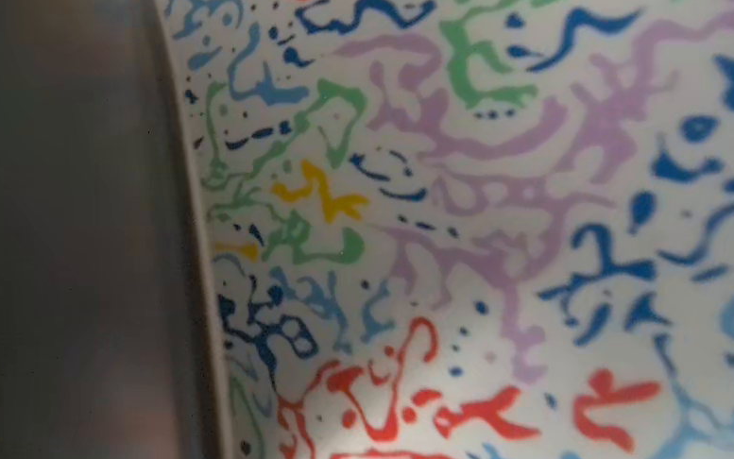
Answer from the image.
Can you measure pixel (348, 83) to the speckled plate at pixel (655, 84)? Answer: 54mm
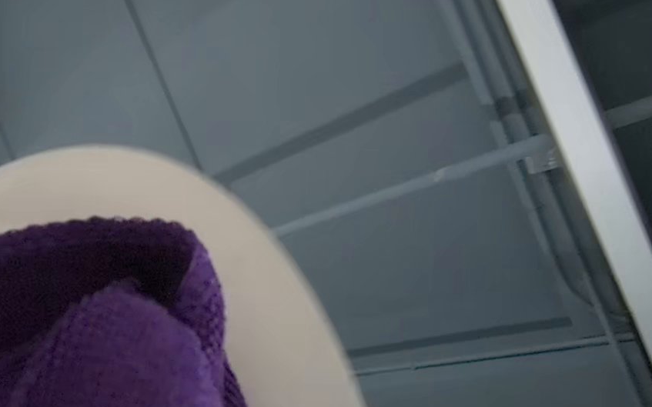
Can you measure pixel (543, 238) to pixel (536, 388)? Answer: 468mm
